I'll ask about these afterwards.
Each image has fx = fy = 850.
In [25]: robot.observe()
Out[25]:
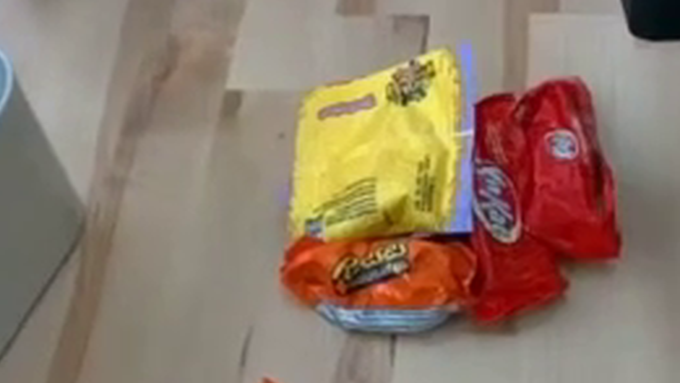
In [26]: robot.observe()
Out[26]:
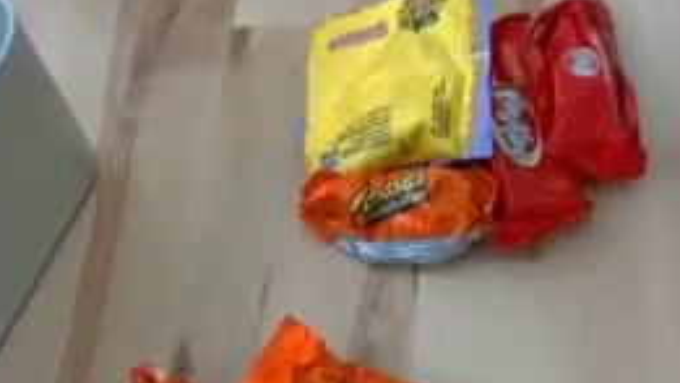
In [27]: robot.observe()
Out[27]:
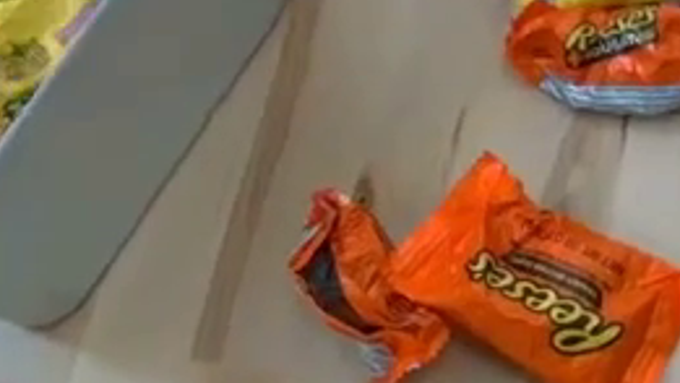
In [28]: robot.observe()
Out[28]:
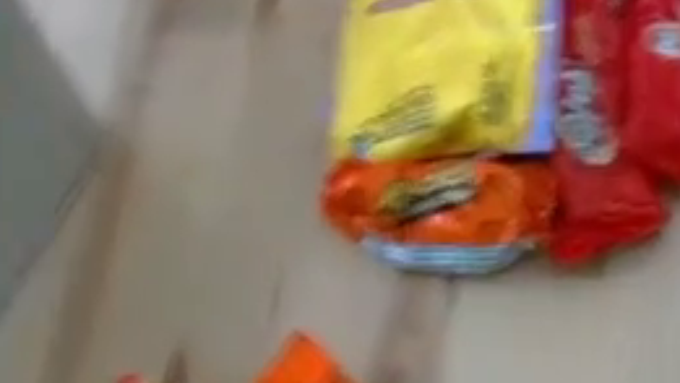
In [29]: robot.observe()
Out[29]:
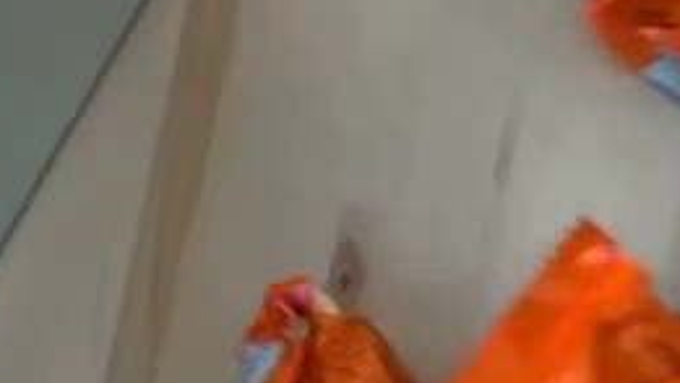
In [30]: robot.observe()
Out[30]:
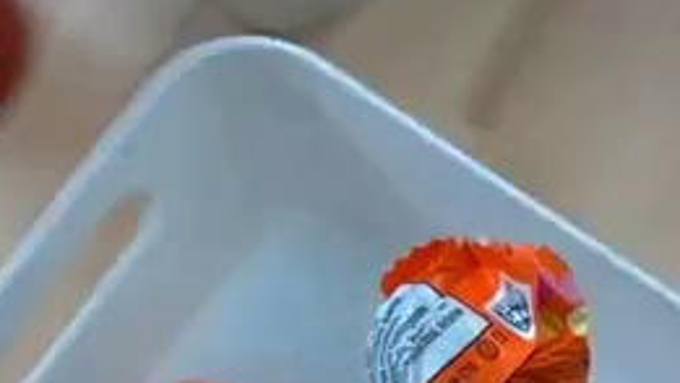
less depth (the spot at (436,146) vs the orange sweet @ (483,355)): The orange sweet @ (483,355).
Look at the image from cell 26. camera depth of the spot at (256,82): 36 centimetres.
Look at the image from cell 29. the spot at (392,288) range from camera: 17 centimetres.
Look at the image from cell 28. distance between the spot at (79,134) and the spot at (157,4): 7 centimetres.
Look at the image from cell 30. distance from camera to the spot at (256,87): 18 centimetres.
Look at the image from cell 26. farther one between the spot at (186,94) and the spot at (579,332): The spot at (186,94).
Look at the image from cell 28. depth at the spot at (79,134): 30 centimetres.
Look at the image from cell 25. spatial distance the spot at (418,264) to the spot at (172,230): 11 centimetres.
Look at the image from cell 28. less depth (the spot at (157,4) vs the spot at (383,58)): The spot at (383,58).
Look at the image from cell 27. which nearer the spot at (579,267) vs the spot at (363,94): The spot at (579,267).
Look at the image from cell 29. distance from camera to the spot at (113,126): 19 centimetres.
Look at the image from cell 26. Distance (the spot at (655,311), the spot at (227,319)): 15 centimetres.
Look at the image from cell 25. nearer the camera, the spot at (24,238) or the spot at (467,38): The spot at (24,238).
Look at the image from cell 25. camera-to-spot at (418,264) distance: 29 centimetres.
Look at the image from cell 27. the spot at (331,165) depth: 31 centimetres.
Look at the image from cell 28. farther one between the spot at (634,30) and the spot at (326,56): The spot at (326,56).
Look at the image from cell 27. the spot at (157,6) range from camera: 28 centimetres.
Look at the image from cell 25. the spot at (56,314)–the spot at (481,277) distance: 17 centimetres.
